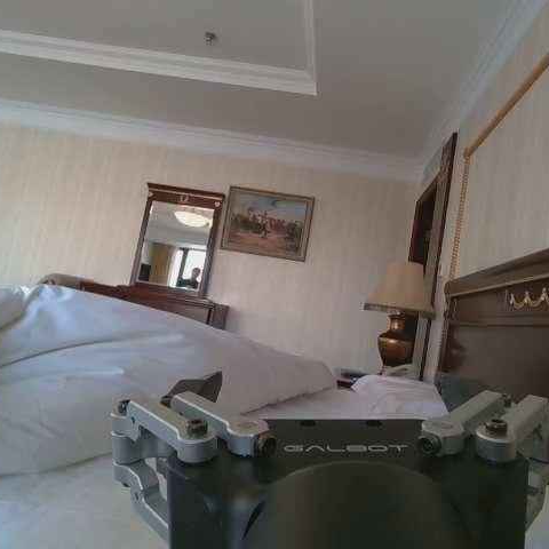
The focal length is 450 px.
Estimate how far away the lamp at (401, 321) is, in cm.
270.0
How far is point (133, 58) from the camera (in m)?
3.231
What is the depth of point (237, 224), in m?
4.081
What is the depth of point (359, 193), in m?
4.078
